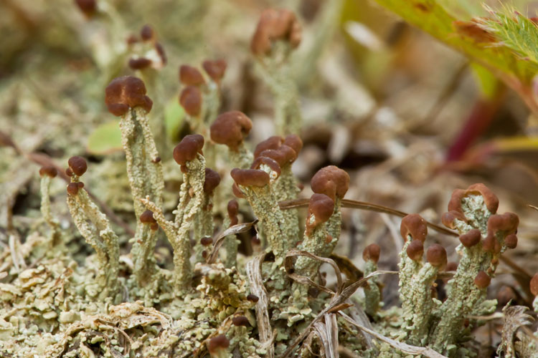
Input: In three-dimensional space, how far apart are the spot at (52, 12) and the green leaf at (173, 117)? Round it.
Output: ~3 cm
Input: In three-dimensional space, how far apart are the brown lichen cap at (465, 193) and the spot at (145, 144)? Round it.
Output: ~2 cm
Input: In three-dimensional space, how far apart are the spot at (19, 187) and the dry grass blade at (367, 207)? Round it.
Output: ~3 cm
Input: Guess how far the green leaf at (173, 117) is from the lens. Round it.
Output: ~7 cm
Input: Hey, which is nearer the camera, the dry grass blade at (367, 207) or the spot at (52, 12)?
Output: The dry grass blade at (367, 207)
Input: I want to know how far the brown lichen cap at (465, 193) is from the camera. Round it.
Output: ~5 cm
